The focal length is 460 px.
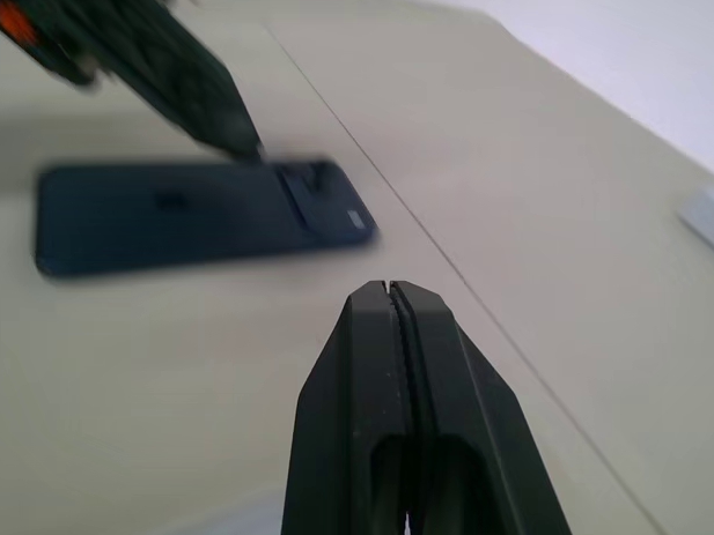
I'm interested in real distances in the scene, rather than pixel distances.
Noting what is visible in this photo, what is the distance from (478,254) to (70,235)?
0.797 feet

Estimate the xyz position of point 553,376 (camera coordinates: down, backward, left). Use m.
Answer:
(0.062, -0.260, -0.111)

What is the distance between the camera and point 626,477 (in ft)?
0.75

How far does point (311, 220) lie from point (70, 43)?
144 millimetres

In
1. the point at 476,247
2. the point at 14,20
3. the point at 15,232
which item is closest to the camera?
the point at 14,20

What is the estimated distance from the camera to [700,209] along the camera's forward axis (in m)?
0.41

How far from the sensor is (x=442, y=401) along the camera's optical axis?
0.06m

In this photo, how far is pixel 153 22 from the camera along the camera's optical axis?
159 millimetres

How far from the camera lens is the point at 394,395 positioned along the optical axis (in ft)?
0.20

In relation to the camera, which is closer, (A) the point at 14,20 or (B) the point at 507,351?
(A) the point at 14,20

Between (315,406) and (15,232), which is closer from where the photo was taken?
(315,406)

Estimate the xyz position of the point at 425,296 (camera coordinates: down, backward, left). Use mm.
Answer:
(5, -84, -13)

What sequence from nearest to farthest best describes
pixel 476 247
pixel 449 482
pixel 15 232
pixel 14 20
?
pixel 449 482
pixel 14 20
pixel 15 232
pixel 476 247

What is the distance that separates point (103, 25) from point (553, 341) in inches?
10.76

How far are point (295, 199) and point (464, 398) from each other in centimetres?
23.0

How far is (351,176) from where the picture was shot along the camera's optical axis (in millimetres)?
333

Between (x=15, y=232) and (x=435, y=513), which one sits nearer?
(x=435, y=513)

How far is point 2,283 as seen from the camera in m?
0.20

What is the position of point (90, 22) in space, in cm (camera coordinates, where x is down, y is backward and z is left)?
(-8.4, -15.2, 9.1)

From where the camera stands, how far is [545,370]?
26.2cm

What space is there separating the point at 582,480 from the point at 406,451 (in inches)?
8.13

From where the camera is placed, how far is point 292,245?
0.846 feet

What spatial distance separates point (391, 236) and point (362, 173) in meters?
0.07
